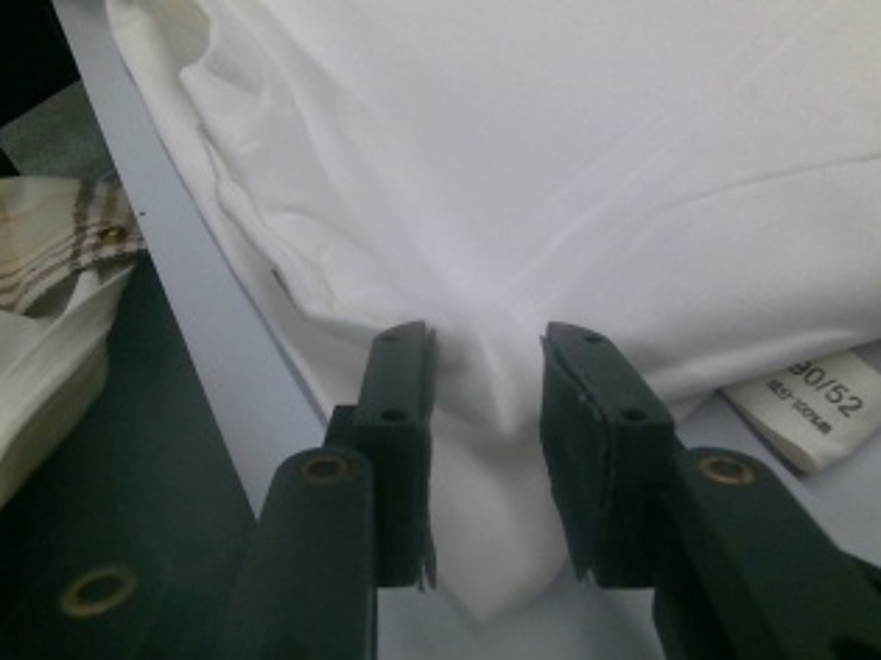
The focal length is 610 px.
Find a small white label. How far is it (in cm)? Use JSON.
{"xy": [818, 406], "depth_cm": 11.2}
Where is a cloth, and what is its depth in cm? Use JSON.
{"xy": [711, 180], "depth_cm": 10.6}
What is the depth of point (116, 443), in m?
0.229
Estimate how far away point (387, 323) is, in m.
0.121
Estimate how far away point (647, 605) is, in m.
0.106
